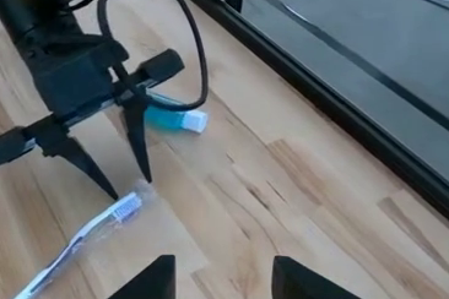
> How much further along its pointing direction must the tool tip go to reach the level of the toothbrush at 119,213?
9.7 in.
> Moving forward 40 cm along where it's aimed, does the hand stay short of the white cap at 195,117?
No.
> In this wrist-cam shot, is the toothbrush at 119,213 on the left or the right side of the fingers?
Left.
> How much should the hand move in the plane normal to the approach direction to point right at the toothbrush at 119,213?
Left: 2.9 in / down: 3.2 in.
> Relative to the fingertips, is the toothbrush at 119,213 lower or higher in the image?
Higher.
